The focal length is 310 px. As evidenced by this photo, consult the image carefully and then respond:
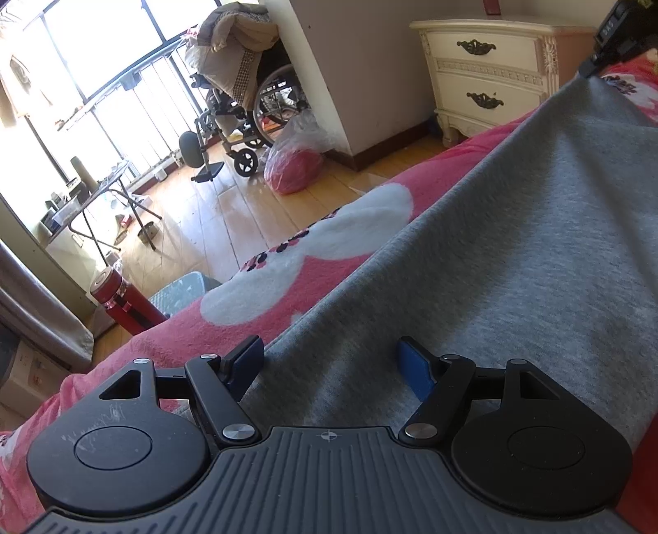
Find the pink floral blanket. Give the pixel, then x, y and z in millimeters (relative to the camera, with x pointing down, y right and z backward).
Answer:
(313, 283), at (9, -12, -208)

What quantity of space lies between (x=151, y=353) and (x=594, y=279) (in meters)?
0.31

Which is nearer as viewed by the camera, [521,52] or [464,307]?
[464,307]

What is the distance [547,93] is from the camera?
573mm

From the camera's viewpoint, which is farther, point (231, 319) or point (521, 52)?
point (521, 52)

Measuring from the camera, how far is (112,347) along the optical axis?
3.499 feet

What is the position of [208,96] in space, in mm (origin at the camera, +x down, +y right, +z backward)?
(-895, -630, -1316)

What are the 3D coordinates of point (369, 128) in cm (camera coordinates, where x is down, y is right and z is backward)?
(-58.9, 15.8, -118.5)

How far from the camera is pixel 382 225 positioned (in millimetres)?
225

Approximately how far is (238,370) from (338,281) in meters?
0.11

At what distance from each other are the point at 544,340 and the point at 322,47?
1166 millimetres

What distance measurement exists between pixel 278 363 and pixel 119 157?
9.607 feet

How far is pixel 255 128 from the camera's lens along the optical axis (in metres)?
1.40

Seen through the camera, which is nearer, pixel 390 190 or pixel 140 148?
pixel 390 190

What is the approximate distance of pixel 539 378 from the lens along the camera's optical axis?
0.07 metres

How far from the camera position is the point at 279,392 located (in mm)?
143

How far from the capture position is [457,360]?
0.10 meters

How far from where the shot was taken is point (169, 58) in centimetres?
186.4
